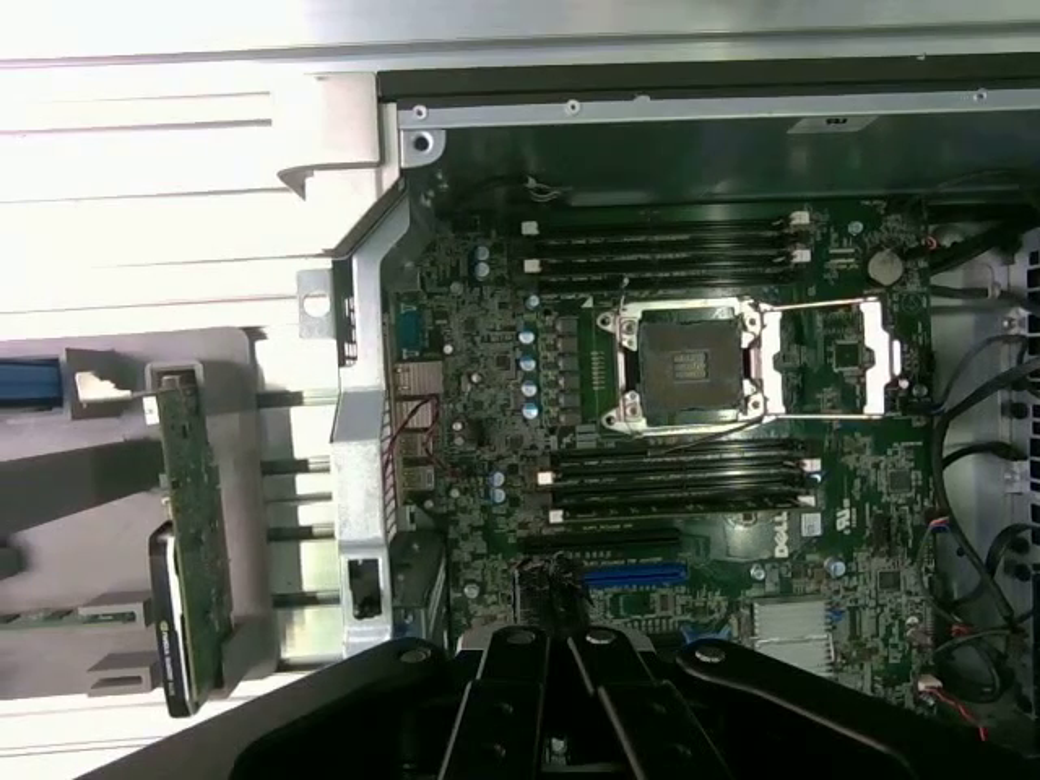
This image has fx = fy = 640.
Operator: Where in 3D space is the CPU socket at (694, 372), relative to the camera? Use the camera axes x right, y down, z forward and give the answer in centimetres.
Robot: (9.9, -1.4, 35.9)
